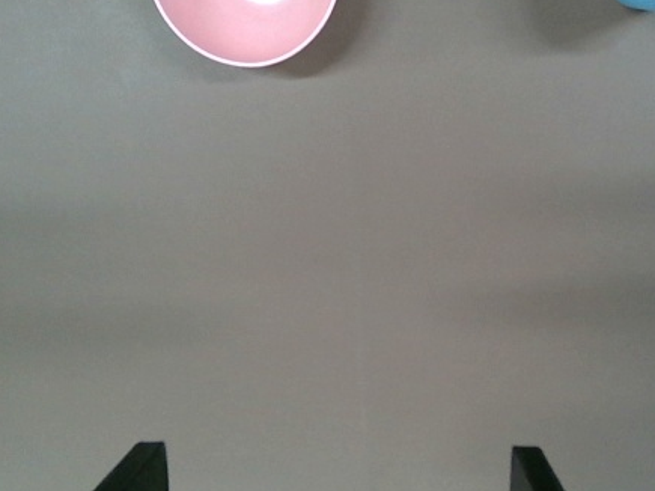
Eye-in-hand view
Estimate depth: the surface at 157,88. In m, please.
It's 0.485 m away.
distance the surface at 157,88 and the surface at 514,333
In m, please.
Best guess: 0.363 m.
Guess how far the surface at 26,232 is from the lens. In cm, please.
About 53.8 cm from the camera.
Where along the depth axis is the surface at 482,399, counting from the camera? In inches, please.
Somewhere near 20.4 in.
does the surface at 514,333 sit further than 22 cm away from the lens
yep
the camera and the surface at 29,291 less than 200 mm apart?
nope
